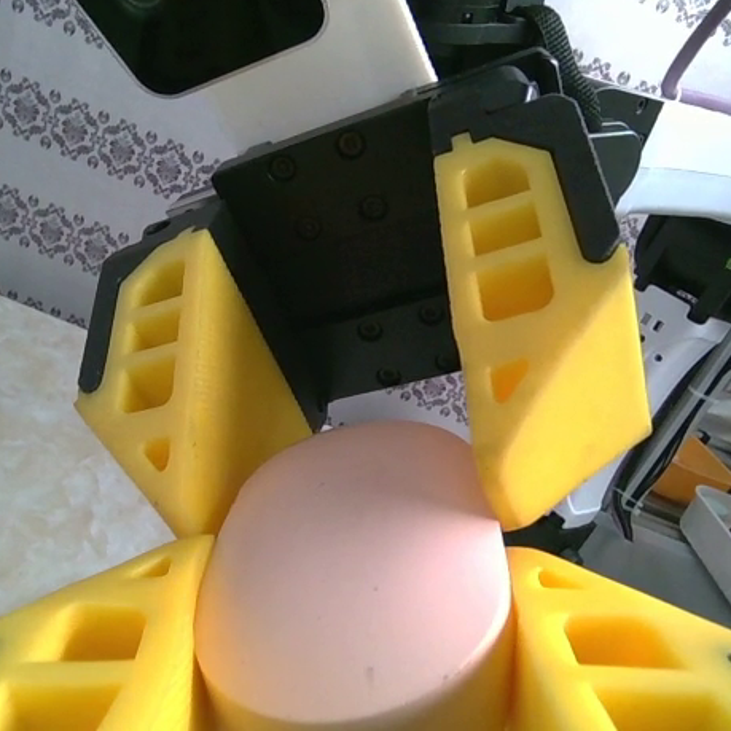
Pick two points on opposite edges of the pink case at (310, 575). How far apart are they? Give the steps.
True size ≈ 4.0 cm
Edges: (204, 575), (508, 575)
Size in the image = 508 - 204 = 304 px
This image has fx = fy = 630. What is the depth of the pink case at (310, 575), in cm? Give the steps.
Depth = focal length · true size / size in the image = 630 · 4.0 / 304 = 8.3 cm
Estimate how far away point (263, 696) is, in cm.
6.7
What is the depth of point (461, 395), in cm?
84.6
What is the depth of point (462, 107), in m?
0.119
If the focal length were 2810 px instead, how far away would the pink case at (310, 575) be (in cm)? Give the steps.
Depth = focal length · true size / size in the image = 2810 · 4.0 / 304 = 37.0 cm
